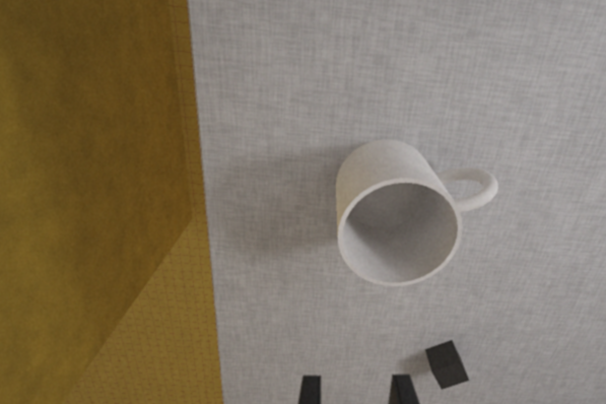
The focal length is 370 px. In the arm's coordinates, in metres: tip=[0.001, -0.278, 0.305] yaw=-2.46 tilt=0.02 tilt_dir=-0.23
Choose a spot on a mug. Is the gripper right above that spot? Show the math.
Mug: at (401, 214)
Where the gripper would land: (339, 162)
Offset right in the image ~ 0.057 m
Offset up in the image ~ -0.047 m
Image right, in the arm's axes = (cos(yaw), sin(yaw)) = (cos(-2.46), sin(-2.46)) = (-0.777, -0.630)
Image up, in the arm's axes = (-sin(yaw), cos(yaw)) = (0.630, -0.777)
Move = offset right * image right + offset up * image up = 0.057 * (-0.777, -0.630) + (-0.047) * (0.630, -0.777) = (-0.074, 0.001) m
Target = tip + move = (0.001, -0.278) + (-0.074, 0.001) = (-0.073, -0.277) m
Distance to move = sqrt((-0.074)**2 + 0.001**2) = 0.074 m
Lined up (within 0.02 m)? 0.074 >= 0.02, so no
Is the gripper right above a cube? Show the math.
Cube: at (447, 364)
Where the gripper would land: (339, 162)
Offset right in the image ~ 0.119 m
Offset up in the image ~ -0.211 m
Image right, in the arm's axes = (cos(yaw), sin(yaw)) = (cos(-2.46), sin(-2.46)) = (-0.777, -0.630)
Image up, in the arm's axes = (-sin(yaw), cos(yaw)) = (0.630, -0.777)
Move = offset right * image right + offset up * image up = 0.119 * (-0.777, -0.630) + (-0.211) * (0.630, -0.777) = (-0.225, 0.089) m
Target = tip + move = (0.001, -0.278) + (-0.225, 0.089) = (-0.224, -0.189) m
Distance to move = sqrt((-0.225)**2 + 0.089**2) = 0.242 m
Lined up (within 0.02 m)? 0.242 >= 0.02, so no
